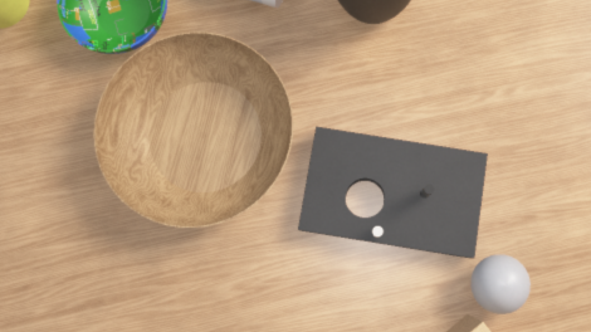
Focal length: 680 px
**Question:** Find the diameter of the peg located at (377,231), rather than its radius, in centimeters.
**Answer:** 1.0

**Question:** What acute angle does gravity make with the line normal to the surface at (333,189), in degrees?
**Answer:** 0

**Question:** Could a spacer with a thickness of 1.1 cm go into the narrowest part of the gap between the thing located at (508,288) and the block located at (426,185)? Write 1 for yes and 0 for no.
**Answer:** 0

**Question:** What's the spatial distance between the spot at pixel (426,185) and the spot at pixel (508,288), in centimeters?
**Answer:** 12.2

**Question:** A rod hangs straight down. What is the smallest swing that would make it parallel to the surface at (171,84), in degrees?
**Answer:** 50

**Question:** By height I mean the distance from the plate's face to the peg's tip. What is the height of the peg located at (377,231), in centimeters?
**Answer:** 2.0

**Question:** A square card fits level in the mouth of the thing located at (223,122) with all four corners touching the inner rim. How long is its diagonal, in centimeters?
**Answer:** 19.0

